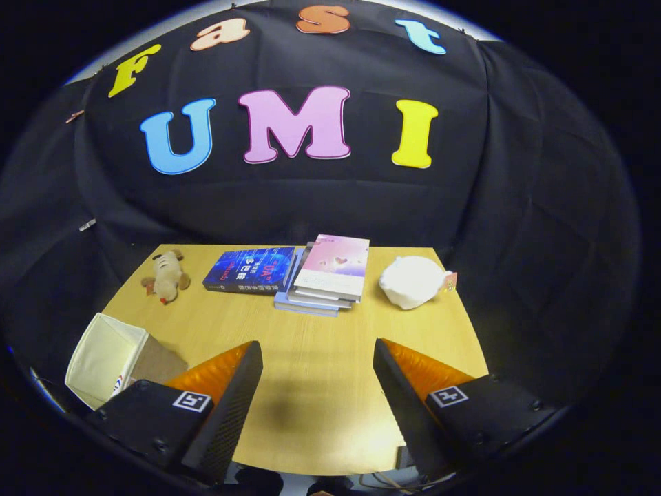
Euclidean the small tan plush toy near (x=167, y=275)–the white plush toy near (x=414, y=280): 714 mm
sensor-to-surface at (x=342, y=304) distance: 515 mm
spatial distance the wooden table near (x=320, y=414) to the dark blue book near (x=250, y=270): 465 mm
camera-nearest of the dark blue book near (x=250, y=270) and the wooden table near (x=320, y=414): the wooden table
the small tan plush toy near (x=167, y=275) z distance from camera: 574 mm
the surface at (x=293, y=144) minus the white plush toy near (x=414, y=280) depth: 163 mm
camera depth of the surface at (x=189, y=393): 60 mm
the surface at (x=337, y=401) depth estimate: 329 mm
